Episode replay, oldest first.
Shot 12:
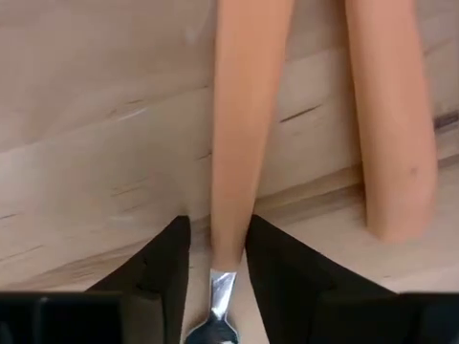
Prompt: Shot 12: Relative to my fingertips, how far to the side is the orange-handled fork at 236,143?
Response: Right by 3 mm

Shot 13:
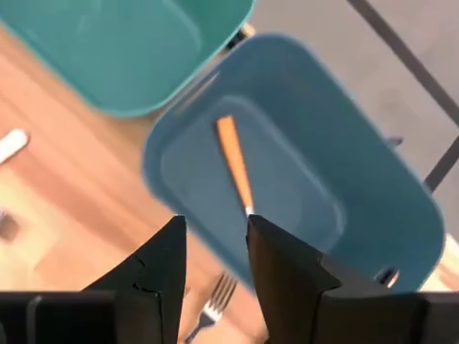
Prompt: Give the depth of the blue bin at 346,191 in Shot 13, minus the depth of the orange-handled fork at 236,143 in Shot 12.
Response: 284 mm

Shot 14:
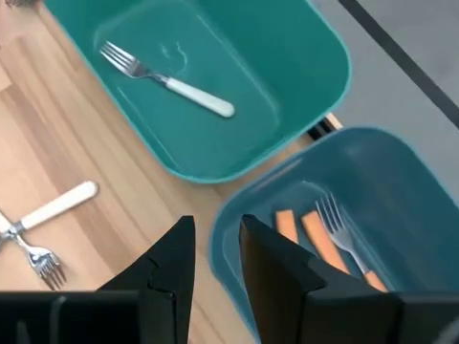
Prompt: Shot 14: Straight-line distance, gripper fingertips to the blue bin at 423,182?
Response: 224 mm

